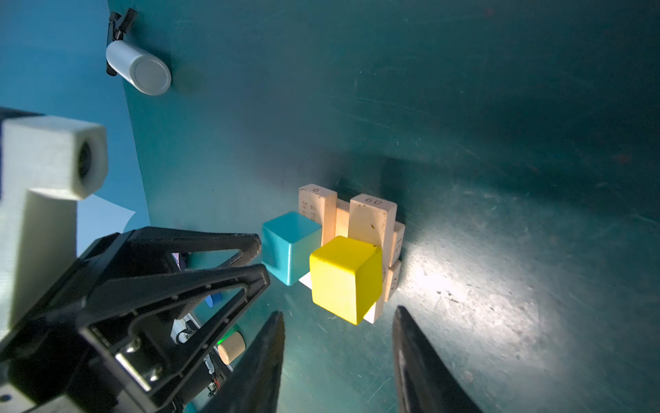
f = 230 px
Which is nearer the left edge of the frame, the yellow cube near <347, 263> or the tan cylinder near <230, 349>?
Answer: The tan cylinder.
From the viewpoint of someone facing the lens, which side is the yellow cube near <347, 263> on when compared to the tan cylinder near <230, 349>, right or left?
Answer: Left.
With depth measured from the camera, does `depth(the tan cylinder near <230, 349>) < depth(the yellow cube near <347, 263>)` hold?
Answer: No.
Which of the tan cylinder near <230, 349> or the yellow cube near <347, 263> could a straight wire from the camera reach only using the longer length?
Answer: The tan cylinder.
